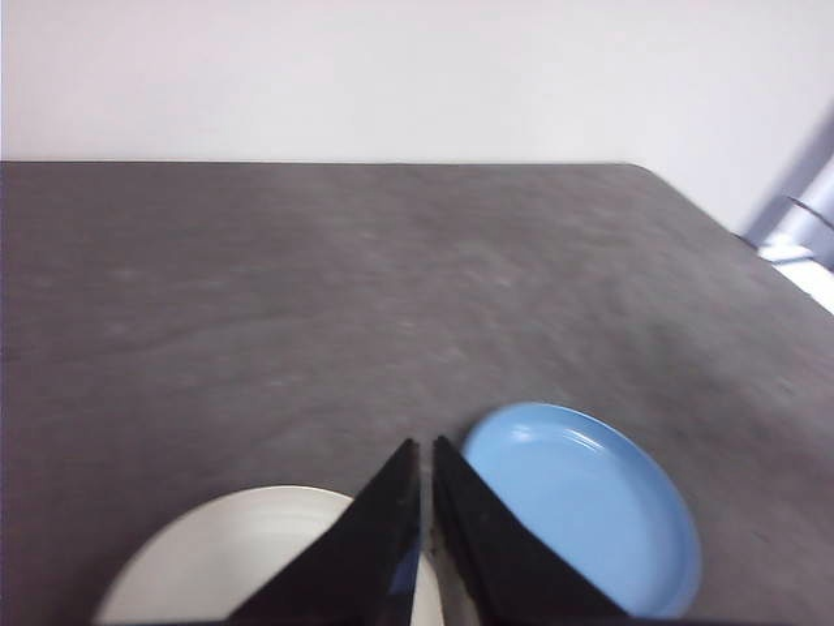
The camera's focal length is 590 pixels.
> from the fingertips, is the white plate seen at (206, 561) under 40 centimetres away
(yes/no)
yes
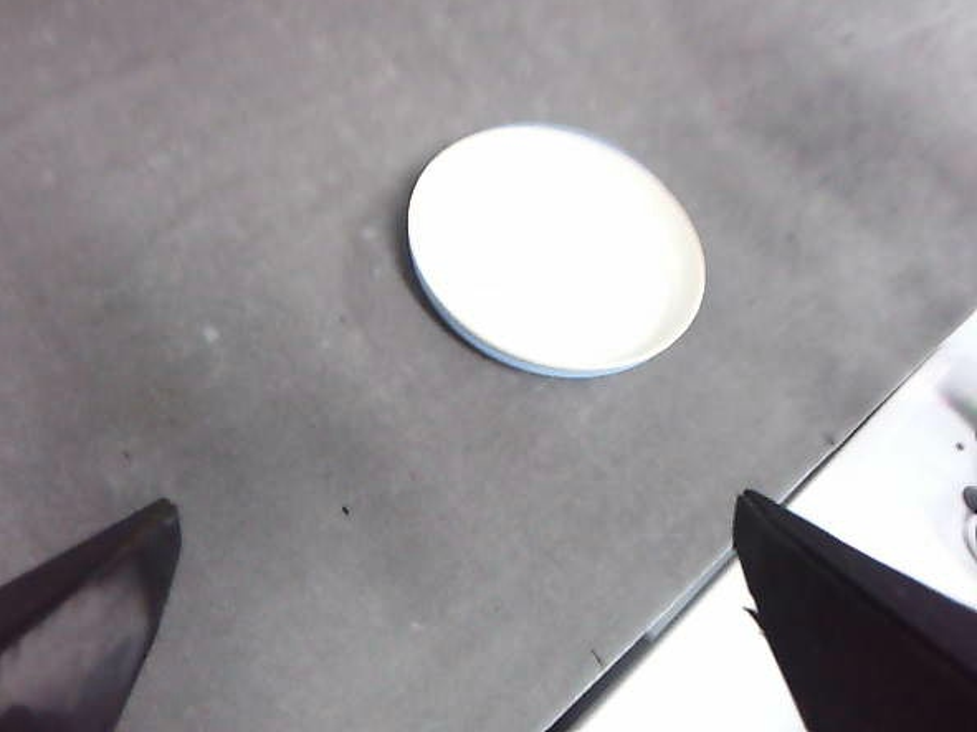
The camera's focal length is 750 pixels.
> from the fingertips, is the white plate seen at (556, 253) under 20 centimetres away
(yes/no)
no
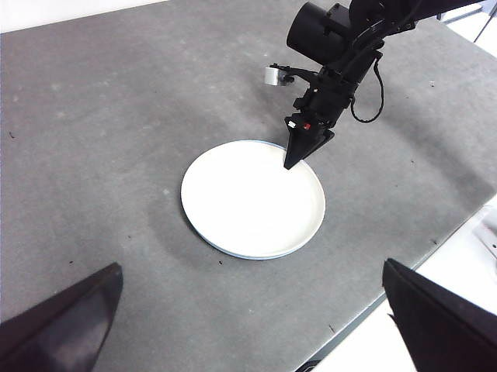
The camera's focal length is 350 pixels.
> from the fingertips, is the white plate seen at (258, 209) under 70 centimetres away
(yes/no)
yes
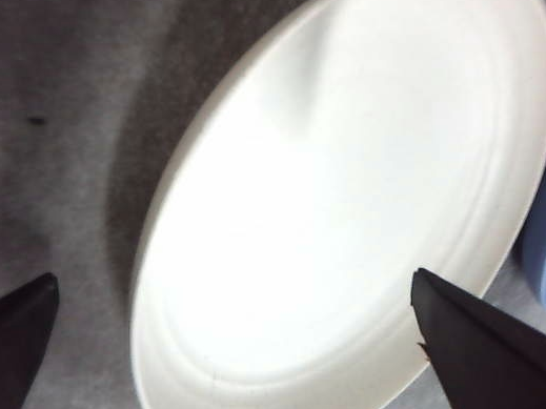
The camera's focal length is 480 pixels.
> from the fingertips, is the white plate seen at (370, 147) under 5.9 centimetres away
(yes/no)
no
